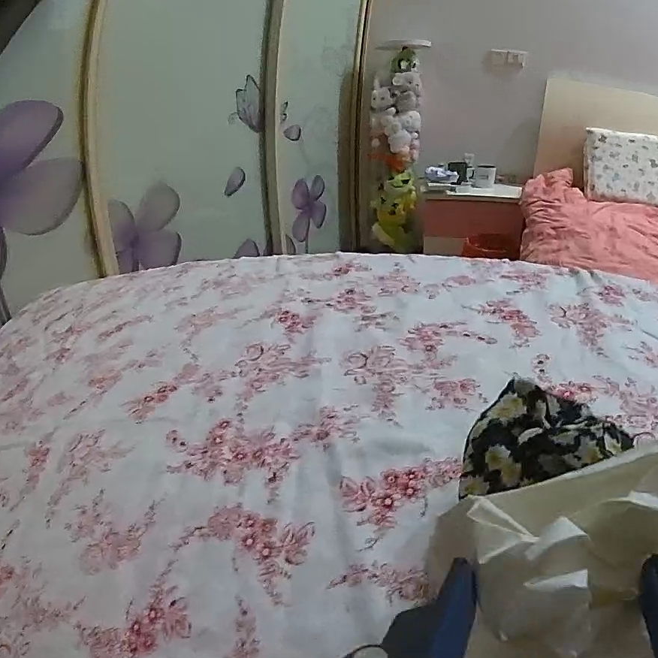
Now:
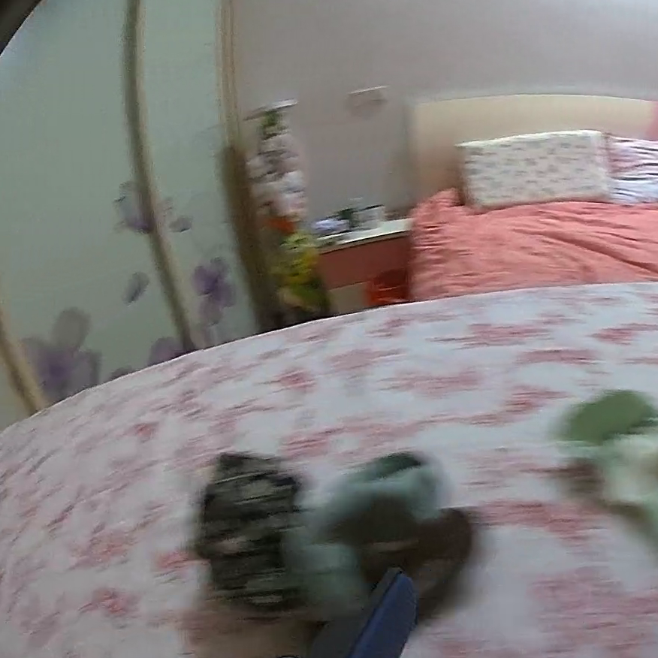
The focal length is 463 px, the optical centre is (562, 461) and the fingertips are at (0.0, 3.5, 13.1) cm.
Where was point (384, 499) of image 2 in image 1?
out of view
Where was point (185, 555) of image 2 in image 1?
[397, 491]
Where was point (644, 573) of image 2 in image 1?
out of view
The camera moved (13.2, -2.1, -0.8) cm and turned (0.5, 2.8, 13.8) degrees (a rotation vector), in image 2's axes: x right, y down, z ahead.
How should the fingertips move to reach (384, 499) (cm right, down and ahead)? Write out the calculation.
Same point in image 1: out of view, so can't triangulate
Depth ≈ 16.8 cm
Right of the camera ≈ -6.8 cm
Down from the camera ≈ 1.4 cm
From the fingertips = (right, down, depth) - fingertips = (-6.8, 1.4, 16.8) - (0.0, 3.5, 13.1) = (-6.8, -2.1, 3.7) cm
Is that point where the fingertips would close? no
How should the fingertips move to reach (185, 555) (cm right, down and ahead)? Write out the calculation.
Same point in image 1: (397, 491)
Lens distortion: too large to triangulate
Depth ≈ 18.4 cm
Right of the camera ≈ -20.4 cm
Down from the camera ≈ 5.1 cm
From the fingertips = (right, down, depth) - fingertips = (-20.4, 5.1, 18.4) - (0.0, 3.5, 13.1) = (-20.4, 1.6, 5.3) cm
Is that point where the fingertips would close? no
